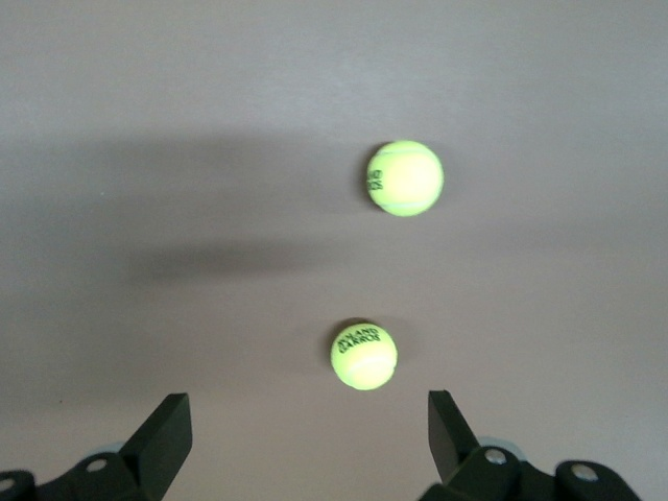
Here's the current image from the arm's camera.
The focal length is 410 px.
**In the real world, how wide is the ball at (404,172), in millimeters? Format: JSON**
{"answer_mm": 68}

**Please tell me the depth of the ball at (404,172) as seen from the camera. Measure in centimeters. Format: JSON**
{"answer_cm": 34.8}

